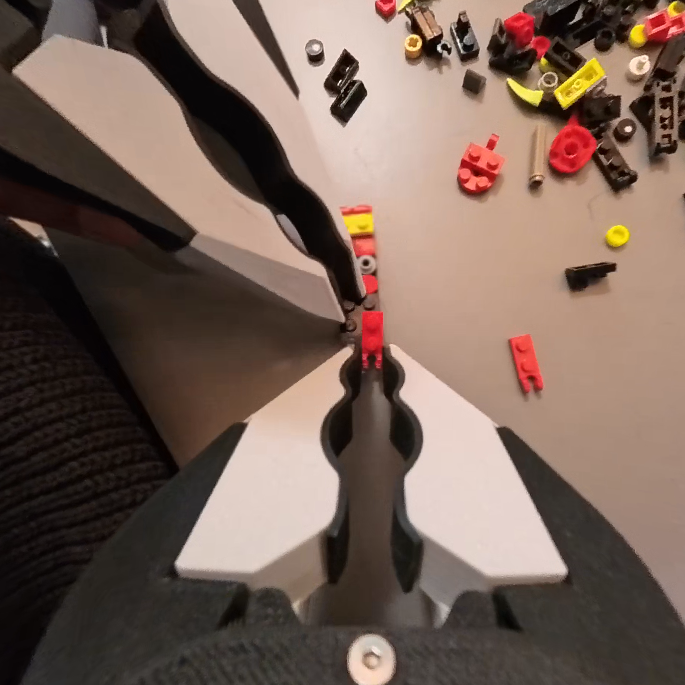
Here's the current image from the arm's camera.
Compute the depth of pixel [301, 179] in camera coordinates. 0.130 meters
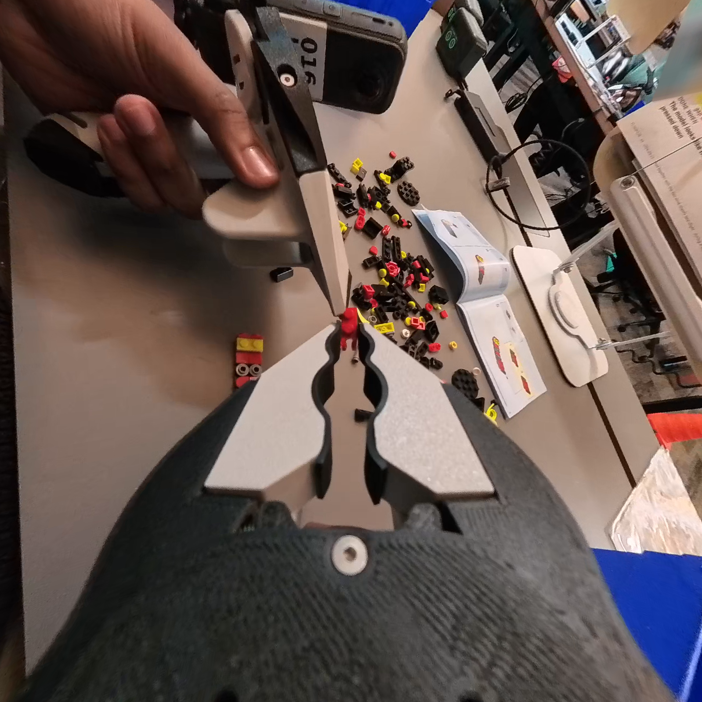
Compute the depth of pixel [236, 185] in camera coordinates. 0.139 meters
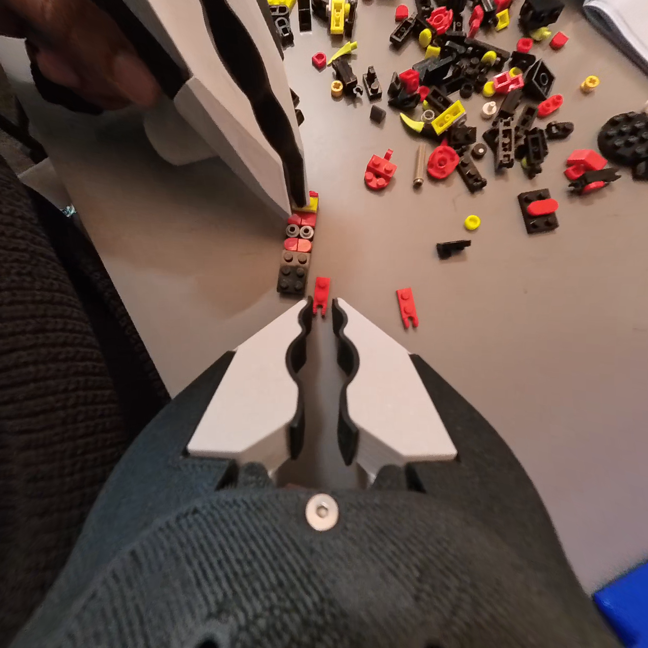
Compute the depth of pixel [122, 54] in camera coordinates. 0.104 meters
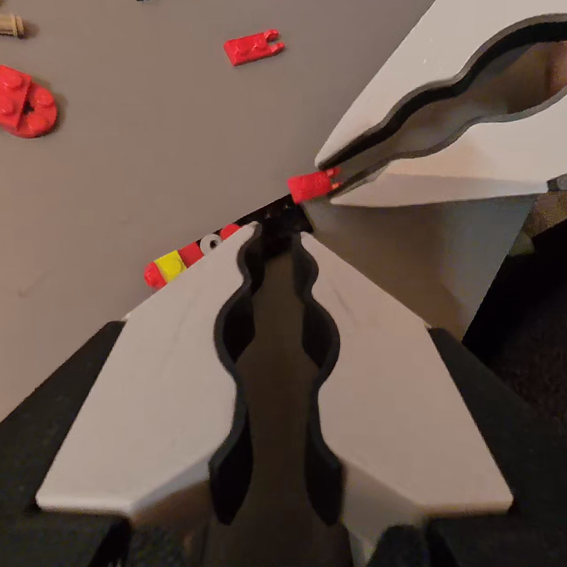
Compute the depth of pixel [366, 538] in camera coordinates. 0.074 meters
